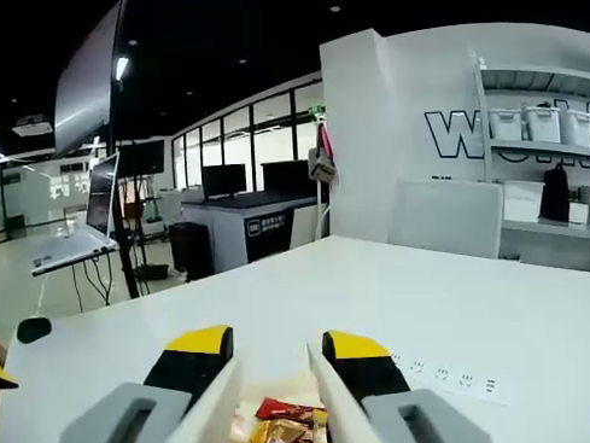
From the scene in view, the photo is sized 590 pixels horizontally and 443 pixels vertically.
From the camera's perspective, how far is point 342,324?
45.2 centimetres

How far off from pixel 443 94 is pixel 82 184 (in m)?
6.289

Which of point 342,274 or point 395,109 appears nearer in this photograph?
point 342,274

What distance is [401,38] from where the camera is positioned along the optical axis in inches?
79.50

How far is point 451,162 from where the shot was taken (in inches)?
80.21

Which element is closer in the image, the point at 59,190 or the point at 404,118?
the point at 404,118

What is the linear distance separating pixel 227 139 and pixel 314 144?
1961mm

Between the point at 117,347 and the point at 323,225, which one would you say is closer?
the point at 117,347

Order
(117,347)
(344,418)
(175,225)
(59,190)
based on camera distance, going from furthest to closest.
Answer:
(59,190) > (175,225) > (117,347) > (344,418)

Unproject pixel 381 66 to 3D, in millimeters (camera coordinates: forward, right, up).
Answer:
(2097, 899, 1524)

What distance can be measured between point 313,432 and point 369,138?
249.8cm

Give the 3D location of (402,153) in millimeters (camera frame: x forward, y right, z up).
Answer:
(2254, 1049, 643)

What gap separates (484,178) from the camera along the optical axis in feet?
5.680

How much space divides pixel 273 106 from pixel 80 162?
4.321 m

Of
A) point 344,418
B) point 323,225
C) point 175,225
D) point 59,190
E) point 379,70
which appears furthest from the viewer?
point 59,190

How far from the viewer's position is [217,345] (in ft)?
0.275

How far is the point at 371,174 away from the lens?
2.419m

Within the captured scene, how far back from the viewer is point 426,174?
2.216 meters

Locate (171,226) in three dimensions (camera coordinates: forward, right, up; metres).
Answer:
(2.481, -1.302, -0.057)

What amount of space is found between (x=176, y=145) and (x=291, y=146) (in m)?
2.633

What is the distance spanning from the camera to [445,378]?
0.879ft

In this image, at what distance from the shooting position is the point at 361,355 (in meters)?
0.087

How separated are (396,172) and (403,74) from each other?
1.044 meters
